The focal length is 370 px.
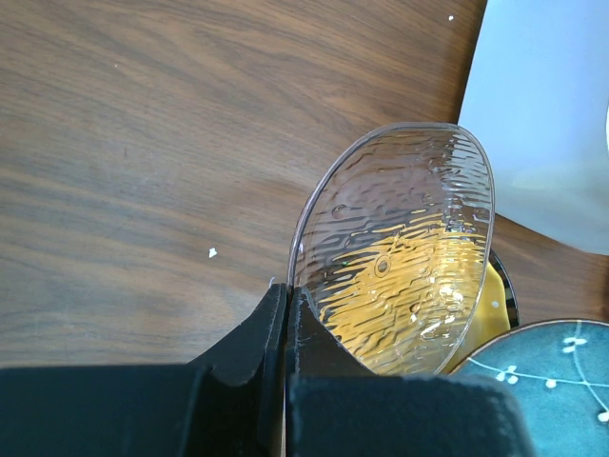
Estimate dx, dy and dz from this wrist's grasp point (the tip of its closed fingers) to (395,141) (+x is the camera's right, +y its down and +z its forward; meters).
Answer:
(0.048, -0.067, 0.025)

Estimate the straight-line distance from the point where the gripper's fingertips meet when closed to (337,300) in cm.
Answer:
3.7

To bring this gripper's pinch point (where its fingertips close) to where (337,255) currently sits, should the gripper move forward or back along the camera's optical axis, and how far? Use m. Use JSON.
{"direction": "forward", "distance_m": 0.026}

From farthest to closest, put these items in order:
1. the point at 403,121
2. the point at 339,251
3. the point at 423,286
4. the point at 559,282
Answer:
the point at 559,282, the point at 403,121, the point at 423,286, the point at 339,251

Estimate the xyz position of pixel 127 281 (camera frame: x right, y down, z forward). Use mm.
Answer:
(-128, 35, 257)

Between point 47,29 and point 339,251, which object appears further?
point 47,29

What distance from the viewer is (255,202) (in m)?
0.29

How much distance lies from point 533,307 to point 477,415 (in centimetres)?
44.4

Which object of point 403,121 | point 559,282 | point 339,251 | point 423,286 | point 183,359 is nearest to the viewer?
point 183,359

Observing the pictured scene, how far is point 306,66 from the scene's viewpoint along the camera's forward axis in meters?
0.31

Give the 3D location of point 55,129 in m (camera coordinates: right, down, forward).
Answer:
(-0.168, -0.067, 0.241)

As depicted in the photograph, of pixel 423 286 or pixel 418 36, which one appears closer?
pixel 423 286

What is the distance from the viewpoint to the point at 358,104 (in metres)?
0.32

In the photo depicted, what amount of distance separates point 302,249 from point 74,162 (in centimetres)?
18.5

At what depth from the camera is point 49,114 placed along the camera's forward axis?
24.0cm

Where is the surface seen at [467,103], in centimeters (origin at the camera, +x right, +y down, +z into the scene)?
(14.0, -11.5, 33.0)

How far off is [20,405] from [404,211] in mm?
175

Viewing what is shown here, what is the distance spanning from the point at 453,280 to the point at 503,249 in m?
0.22

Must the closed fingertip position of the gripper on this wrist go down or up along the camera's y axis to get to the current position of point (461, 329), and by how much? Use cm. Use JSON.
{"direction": "down", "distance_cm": 3.1}

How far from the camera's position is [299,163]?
11.96 inches

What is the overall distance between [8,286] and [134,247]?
0.08 metres

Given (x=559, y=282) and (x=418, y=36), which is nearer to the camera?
(x=418, y=36)

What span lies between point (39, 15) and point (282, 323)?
0.888 feet

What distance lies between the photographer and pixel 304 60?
0.31m

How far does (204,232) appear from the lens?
276 millimetres

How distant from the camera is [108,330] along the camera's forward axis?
25.2 centimetres

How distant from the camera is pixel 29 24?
0.24 metres
